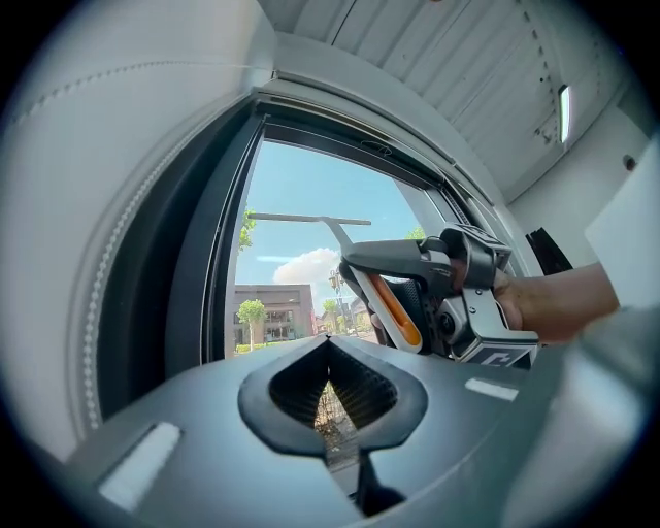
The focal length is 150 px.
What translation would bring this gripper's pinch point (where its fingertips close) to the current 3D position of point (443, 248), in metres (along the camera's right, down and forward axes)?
(0.098, -0.065, 0.013)

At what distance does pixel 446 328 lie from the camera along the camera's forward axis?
9.3cm

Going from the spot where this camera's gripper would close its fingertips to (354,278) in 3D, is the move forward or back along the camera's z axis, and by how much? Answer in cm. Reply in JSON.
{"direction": "forward", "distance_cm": 4.4}

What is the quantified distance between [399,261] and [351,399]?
108 millimetres

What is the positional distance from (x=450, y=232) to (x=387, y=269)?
7.2 centimetres

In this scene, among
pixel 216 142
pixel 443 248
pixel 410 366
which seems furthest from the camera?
pixel 216 142

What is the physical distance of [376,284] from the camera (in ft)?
0.449

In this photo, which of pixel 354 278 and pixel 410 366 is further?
pixel 354 278

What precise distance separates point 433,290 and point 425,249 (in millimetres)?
37

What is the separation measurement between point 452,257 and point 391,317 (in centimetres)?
7.9

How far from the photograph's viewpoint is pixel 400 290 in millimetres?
139

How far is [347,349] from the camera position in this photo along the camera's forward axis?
0.085 m

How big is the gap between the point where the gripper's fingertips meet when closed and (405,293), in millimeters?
74

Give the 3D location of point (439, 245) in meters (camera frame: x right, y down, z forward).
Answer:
(0.102, -0.014, 0.124)

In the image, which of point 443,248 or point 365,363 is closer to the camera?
point 365,363

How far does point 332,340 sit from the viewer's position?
0.095 meters

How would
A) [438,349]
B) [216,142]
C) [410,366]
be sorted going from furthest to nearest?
[216,142]
[438,349]
[410,366]

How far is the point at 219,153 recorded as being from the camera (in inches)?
6.30

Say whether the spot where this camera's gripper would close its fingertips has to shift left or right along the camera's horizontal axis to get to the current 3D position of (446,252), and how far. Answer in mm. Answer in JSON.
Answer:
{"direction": "right", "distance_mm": 100}

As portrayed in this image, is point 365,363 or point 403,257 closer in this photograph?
point 365,363

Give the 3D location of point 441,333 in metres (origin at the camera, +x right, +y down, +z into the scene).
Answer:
(0.087, 0.056, 0.097)

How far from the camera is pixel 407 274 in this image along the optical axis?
12.1 cm

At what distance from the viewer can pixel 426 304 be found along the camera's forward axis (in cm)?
12.1

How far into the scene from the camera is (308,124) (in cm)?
33.3

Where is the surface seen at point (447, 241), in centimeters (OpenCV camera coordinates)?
(11.2, -1.8, 12.5)

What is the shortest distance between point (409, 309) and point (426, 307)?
0.048ft

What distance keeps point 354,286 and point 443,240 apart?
100 millimetres
